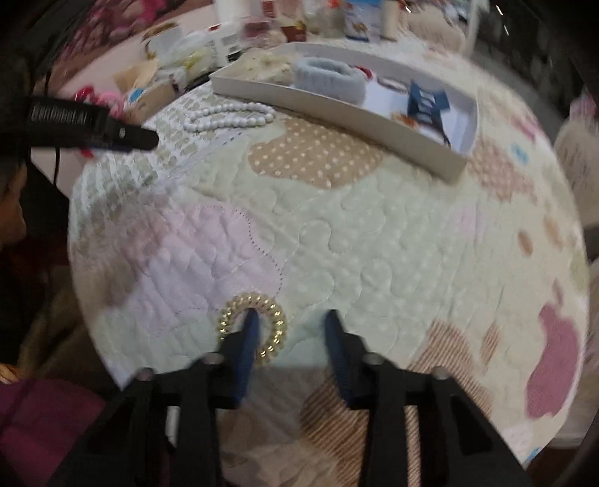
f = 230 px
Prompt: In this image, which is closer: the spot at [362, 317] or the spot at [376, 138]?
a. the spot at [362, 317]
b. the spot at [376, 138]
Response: a. the spot at [362, 317]

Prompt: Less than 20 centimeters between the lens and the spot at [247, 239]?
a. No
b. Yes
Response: b. Yes

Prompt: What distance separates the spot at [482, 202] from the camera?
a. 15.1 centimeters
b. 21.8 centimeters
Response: a. 15.1 centimeters

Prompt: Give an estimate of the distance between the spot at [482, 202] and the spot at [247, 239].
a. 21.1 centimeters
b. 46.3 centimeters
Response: a. 21.1 centimeters

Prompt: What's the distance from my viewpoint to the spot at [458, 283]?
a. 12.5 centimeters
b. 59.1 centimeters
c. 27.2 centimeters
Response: a. 12.5 centimeters

